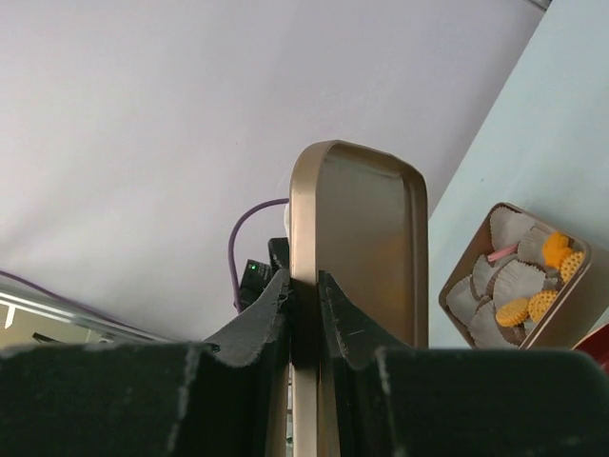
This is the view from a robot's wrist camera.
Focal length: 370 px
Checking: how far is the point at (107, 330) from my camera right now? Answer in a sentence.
Along the camera's viewing axis, the point at (107, 330) is 35.7 in out.
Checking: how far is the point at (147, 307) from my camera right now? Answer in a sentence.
Along the camera's viewing axis, the point at (147, 307) is 35.8 in out.
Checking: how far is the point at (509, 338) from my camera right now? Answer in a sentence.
Along the camera's viewing axis, the point at (509, 338) is 18.7 in out.
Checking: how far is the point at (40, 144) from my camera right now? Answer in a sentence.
Along the camera's viewing axis, the point at (40, 144) is 29.9 in out.
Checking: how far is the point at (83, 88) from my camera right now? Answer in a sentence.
Along the camera's viewing axis, the point at (83, 88) is 28.7 in out.
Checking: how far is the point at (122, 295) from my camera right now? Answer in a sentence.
Along the camera's viewing axis, the point at (122, 295) is 35.2 in out.
